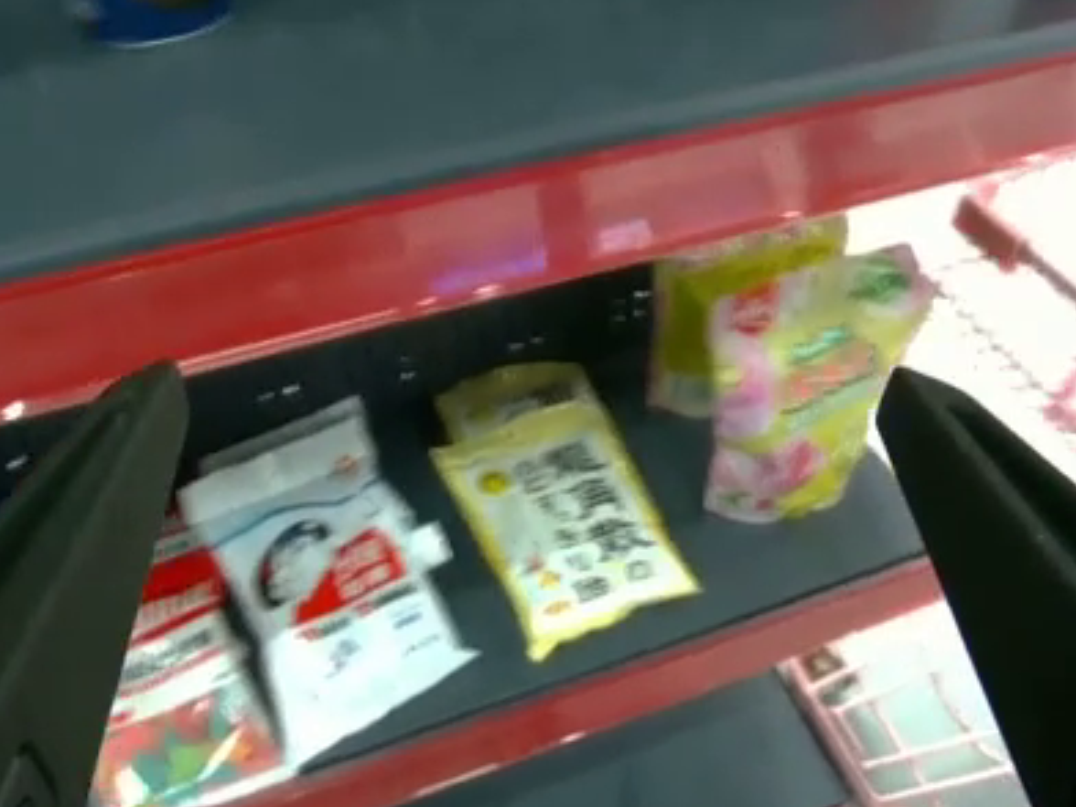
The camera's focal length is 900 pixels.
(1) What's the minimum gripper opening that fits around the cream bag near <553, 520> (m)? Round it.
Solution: approx. 0.14 m
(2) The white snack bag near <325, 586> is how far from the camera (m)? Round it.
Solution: approx. 0.62 m
